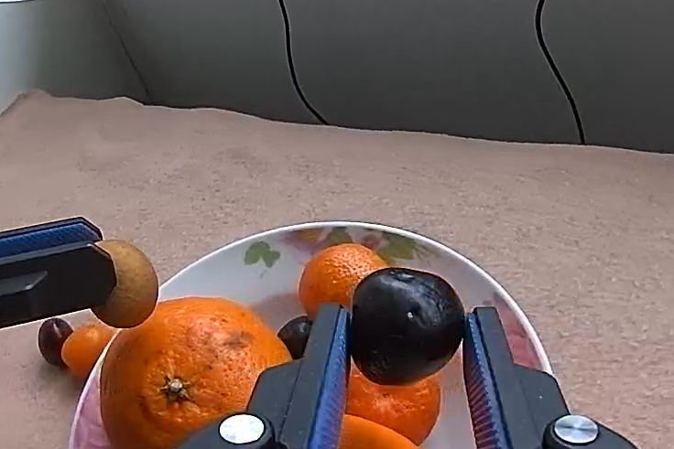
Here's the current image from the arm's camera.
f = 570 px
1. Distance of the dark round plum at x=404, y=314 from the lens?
About 11.2 centimetres.
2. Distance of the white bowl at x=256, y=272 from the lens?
About 23.0 centimetres.
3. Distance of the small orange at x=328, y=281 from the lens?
About 18.9 centimetres.
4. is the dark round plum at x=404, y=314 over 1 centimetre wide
yes
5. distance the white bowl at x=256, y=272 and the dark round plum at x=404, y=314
I'd say 13.4 centimetres.
